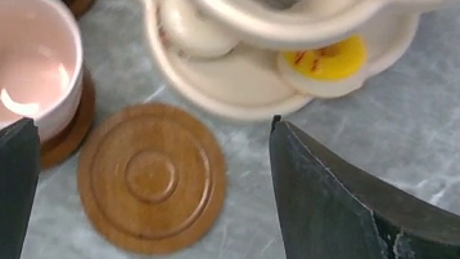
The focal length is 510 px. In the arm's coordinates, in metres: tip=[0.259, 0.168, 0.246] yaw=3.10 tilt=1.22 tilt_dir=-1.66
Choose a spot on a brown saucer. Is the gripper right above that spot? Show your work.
Brown saucer: pixel (152, 183)
Spot straight below the gripper: (128, 198)
Offset right in the picture ≈ 0.017 m
Offset up in the picture ≈ 0.011 m
Picture right, in the arm's axes = (cos(yaw), sin(yaw)) = (cos(3.10), sin(3.10)) = (-0.999, 0.042)
Picture up, in the arm's axes = (-sin(yaw), cos(yaw)) = (-0.042, -0.999)
Move = offset right × picture right + offset up × picture up = 0.017 × (-0.999, 0.042) + 0.011 × (-0.042, -0.999) = (-0.017, -0.010) m
Goal = tip + move = (0.259, 0.168) + (-0.017, -0.010) = (0.242, 0.158) m
Distance to move = √((-0.017)² + (-0.010)²) = 0.01972 m
Lined up (within 0.02 m)? 0.01972 < 0.02, so yes
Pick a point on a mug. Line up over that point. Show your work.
Mug: pixel (3, 50)
Spot straight below the gripper: (128, 198)
Offset right in the picture ≈ -0.095 m
Offset up in the picture ≈ 0.101 m
Picture right, in the arm's axes = (cos(yaw), sin(yaw)) = (cos(3.10), sin(3.10)) = (-0.999, 0.042)
Picture up, in the arm's axes = (-sin(yaw), cos(yaw)) = (-0.042, -0.999)
Move = offset right × picture right + offset up × picture up = -0.095 × (-0.999, 0.042) + 0.101 × (-0.042, -0.999) = (0.091, -0.105) m
Goal = tip + move = (0.259, 0.168) + (0.091, -0.105) = (0.350, 0.063) m
Distance to move = √(0.091² + (-0.105)²) = 0.139 m
Lined up already (within 0.02 m)? 0.139 ≥ 0.02, so no
